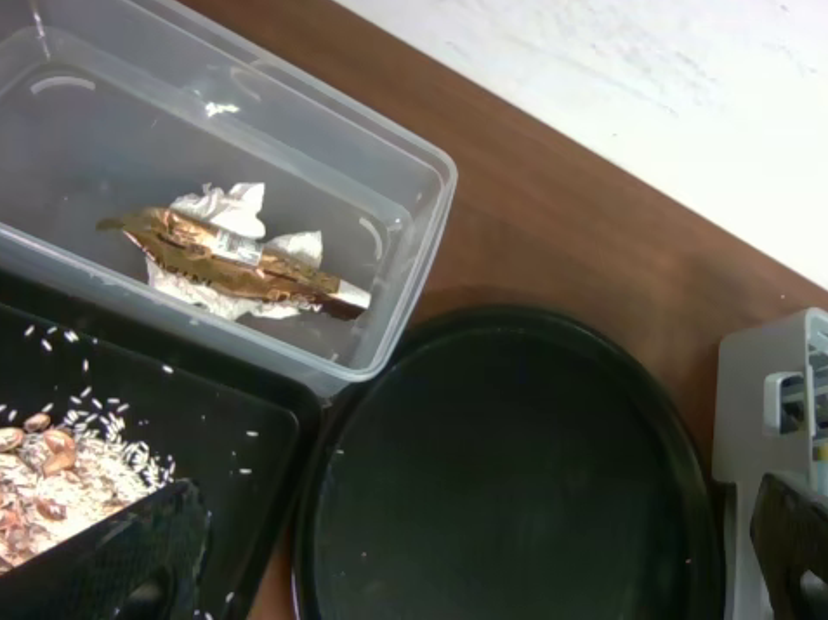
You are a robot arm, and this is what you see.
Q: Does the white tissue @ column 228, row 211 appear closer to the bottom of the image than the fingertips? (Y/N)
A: N.
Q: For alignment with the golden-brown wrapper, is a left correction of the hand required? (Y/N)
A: Y.
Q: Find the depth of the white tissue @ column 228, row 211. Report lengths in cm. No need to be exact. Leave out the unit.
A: 38
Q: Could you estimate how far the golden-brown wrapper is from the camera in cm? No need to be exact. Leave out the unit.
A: 36
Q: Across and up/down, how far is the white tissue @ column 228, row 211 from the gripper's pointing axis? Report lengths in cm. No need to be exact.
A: 18 to the left, 4 down
